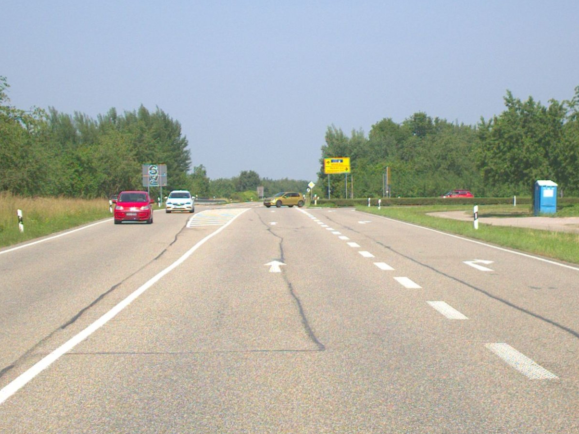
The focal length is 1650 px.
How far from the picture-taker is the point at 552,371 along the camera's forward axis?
46.6ft

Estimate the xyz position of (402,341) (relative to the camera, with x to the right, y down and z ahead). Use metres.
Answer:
(1.17, 1.28, 17.07)

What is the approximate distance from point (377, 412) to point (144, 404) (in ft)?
5.74

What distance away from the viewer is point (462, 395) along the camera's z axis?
12.6 metres

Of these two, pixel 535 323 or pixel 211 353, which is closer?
pixel 211 353

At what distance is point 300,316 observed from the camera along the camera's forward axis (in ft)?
67.2

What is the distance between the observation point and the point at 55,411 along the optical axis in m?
11.7

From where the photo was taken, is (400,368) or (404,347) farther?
(404,347)

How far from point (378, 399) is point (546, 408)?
1.24m

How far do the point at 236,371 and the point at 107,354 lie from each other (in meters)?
1.94

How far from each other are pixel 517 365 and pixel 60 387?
4.17 meters

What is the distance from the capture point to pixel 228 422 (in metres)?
11.2

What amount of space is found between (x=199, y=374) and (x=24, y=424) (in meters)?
3.08

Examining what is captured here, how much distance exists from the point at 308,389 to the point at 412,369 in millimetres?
1736

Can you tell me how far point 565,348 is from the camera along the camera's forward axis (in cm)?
1628

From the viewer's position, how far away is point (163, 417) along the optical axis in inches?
456

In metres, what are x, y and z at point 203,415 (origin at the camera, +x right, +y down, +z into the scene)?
(-0.60, 1.38, 11.47)

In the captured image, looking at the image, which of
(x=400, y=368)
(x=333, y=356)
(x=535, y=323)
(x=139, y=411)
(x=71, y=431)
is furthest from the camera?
(x=535, y=323)

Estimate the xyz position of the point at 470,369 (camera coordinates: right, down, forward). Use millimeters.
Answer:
(1574, 1322, 14321)

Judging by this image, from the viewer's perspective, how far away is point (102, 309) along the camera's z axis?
2186 centimetres

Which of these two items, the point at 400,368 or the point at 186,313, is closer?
the point at 400,368

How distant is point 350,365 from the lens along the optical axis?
14.8 metres

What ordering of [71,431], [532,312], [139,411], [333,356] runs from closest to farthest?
1. [71,431]
2. [139,411]
3. [333,356]
4. [532,312]
